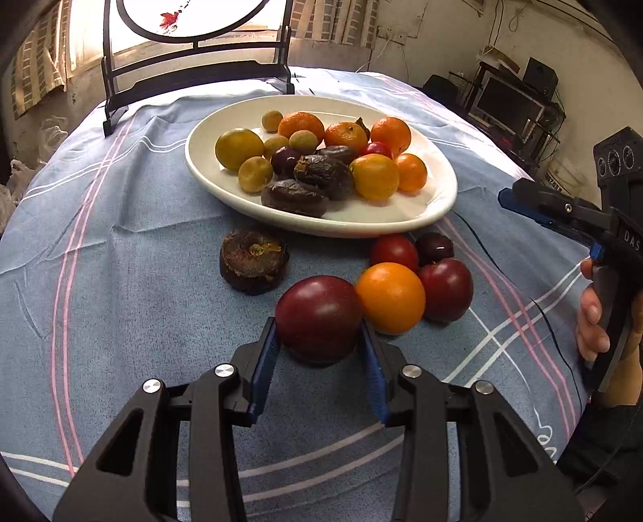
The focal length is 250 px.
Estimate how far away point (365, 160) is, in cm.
17.2
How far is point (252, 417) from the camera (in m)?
0.065
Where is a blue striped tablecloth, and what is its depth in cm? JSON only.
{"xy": [120, 321], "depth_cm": 10.8}
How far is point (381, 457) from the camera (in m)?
0.091
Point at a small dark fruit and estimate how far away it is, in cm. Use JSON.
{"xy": [434, 247], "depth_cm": 15.2}
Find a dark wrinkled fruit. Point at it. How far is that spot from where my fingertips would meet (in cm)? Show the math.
Where the fingertips would meet: at (318, 328), depth ~ 13.1 cm
Dark wrinkled fruit: at (253, 261), depth ~ 13.1 cm
Forward = object depth - fingertip depth = 13.1 - 13.1 = 0.0 cm
Right of the fingertips ~ -3.5 cm
Down from the fingertips ~ -3.6 cm
Straight-line distance = sqrt(forward**2 + right**2 + down**2) = sqrt(0.0**2 + (-3.5)**2 + (-3.6)**2) = 5.0 cm
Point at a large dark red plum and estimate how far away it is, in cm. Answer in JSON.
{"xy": [319, 317], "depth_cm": 9.7}
